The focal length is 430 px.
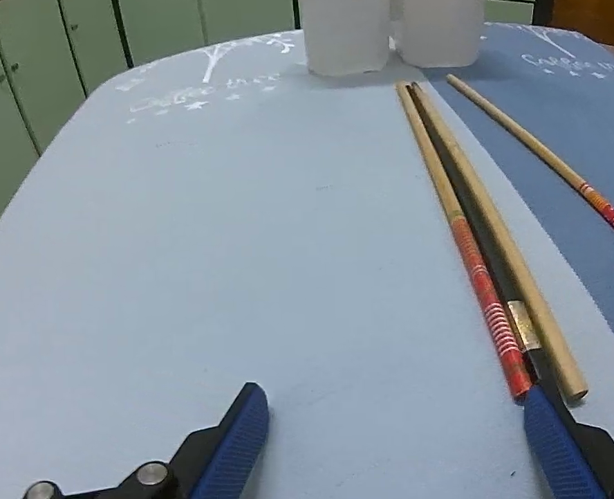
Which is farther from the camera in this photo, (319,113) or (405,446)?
(319,113)

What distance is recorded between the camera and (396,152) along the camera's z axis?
0.217 metres

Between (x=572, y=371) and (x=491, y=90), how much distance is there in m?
0.226

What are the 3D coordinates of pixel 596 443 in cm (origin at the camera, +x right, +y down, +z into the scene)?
(6.1, 4.2, 6.9)

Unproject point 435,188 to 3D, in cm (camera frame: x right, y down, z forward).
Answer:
(5.9, -2.9, 19.0)

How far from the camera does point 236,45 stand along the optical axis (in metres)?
0.405

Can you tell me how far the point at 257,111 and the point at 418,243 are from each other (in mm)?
165

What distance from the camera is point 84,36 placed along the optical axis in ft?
5.216

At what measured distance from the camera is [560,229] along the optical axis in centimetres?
15.9

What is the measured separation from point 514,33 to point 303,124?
0.297m

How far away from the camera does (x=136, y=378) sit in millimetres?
139

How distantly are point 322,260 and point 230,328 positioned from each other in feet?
0.146

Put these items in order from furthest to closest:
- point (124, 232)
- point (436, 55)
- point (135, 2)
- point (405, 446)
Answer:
point (135, 2) → point (436, 55) → point (124, 232) → point (405, 446)

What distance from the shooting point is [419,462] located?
103 mm

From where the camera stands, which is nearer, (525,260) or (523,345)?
(523,345)

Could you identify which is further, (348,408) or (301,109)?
(301,109)

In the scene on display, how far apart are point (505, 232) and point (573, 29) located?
271.7 centimetres

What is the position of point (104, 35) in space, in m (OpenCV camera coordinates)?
(-1.052, -1.040, 1.739)

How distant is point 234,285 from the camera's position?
164 millimetres

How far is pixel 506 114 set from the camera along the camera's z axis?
0.238 metres

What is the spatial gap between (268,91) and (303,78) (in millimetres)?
32

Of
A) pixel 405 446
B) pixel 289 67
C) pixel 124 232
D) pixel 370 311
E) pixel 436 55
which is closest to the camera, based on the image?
pixel 405 446

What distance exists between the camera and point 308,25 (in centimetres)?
29.1
